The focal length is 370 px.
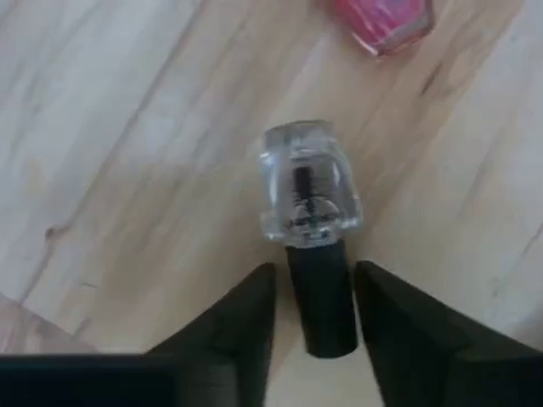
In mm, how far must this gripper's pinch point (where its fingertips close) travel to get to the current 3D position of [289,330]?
20

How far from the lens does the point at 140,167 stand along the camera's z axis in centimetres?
10.4

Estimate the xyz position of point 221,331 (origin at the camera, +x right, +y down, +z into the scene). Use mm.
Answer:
(-9, 22, 64)

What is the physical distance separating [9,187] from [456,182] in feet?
0.416

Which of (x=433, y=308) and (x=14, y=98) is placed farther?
(x=14, y=98)

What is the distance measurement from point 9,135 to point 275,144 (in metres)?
0.073

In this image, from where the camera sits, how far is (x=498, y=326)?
0.356ft

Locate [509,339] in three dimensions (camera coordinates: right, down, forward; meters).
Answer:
(0.041, 0.023, 0.060)

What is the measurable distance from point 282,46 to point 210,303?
0.076 meters

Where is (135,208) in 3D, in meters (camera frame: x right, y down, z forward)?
(-0.038, 0.001, 0.105)

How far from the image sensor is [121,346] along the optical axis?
11.0 cm

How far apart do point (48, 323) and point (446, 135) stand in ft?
0.421

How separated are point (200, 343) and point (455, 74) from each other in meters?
0.096

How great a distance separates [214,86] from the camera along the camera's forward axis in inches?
3.97

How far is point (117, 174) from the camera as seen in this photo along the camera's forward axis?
0.340 feet

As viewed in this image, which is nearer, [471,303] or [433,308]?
[433,308]

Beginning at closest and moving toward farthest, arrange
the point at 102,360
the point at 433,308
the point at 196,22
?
the point at 102,360, the point at 433,308, the point at 196,22

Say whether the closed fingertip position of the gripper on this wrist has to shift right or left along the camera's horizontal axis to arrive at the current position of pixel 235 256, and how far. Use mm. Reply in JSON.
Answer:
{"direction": "left", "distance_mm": 25}

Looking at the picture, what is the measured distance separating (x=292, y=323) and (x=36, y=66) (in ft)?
0.330

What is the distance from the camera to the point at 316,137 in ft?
0.304

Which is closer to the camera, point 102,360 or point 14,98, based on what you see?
point 102,360

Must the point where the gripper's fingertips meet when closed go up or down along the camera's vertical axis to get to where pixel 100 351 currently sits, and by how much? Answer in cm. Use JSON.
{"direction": "down", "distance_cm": 2.4}

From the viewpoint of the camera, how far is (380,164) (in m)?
0.104

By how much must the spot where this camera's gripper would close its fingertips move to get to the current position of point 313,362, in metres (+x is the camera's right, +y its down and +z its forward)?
(-0.001, 0.028, 0.002)

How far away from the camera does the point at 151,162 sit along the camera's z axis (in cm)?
10.3

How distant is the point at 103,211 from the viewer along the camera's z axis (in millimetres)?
105

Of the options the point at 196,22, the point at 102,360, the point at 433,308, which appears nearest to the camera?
the point at 102,360
